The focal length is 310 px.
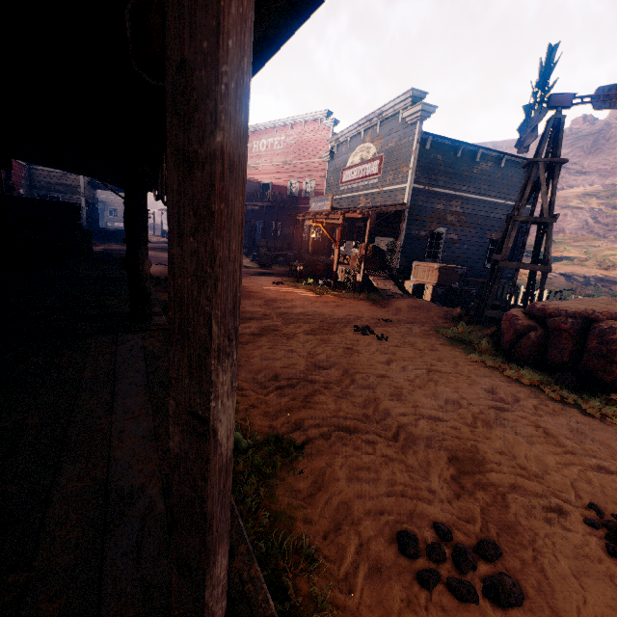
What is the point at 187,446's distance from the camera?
37.4 inches

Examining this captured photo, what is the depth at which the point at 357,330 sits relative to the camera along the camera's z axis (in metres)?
8.59

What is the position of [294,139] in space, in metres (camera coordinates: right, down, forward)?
(-1.34, -16.17, 29.48)

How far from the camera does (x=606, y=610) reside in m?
2.32

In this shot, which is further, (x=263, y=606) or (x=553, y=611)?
(x=553, y=611)

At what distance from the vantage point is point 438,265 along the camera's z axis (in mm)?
13344

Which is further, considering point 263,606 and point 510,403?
point 510,403

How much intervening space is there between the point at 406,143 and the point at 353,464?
14574 millimetres

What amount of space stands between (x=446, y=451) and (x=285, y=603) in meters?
2.64

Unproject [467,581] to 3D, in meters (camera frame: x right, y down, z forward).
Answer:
(1.22, 2.10, 2.37)

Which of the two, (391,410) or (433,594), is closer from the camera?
(433,594)

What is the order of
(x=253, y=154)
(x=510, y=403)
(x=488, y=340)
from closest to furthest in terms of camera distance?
(x=510, y=403), (x=488, y=340), (x=253, y=154)

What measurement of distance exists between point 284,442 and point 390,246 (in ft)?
42.9

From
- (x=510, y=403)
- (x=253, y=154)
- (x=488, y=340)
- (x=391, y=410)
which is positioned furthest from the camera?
(x=253, y=154)

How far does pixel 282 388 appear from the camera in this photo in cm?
512

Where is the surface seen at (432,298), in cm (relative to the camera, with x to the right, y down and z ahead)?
(543, -44, 1353)

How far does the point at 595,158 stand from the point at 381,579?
274 feet

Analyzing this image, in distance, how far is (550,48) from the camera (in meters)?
8.86

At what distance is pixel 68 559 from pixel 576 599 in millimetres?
3459

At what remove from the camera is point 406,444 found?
13.0 feet

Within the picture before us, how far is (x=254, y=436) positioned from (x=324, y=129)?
95.8 ft

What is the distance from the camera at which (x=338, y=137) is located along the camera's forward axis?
19969 mm

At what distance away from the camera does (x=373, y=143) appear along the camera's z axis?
16609 millimetres
